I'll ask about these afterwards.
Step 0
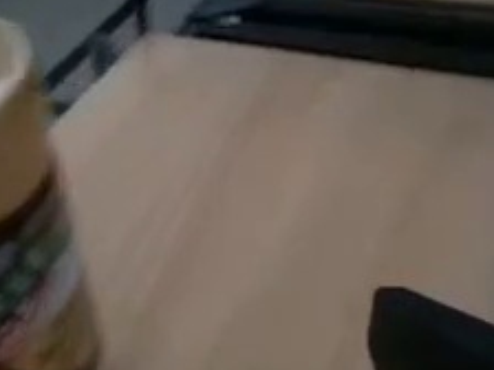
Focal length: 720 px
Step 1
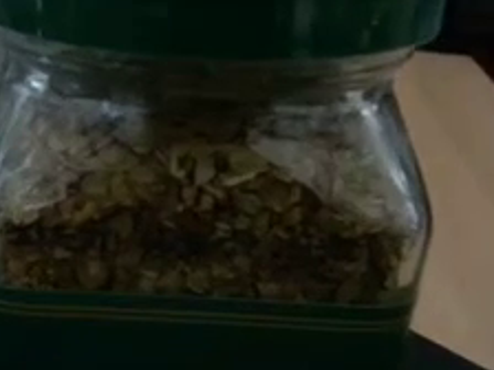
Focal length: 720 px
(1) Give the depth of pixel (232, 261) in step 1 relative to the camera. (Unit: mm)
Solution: 67
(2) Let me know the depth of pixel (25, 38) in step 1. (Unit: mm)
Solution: 62
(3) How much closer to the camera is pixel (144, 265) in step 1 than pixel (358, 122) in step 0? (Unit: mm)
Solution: 243
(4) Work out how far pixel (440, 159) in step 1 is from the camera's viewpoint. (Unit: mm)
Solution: 307
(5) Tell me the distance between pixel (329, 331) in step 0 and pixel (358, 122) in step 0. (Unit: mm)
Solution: 110
